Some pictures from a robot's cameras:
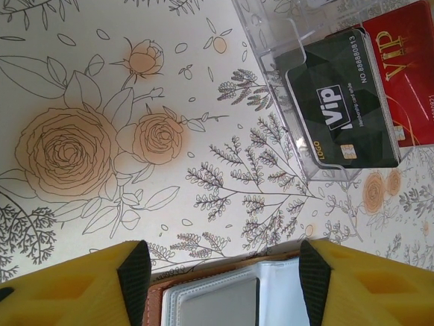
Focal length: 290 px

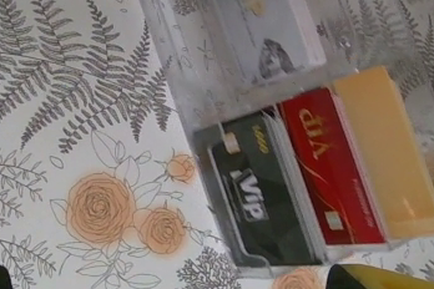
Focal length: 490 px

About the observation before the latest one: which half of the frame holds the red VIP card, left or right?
Right
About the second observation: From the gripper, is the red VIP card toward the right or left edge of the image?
Right
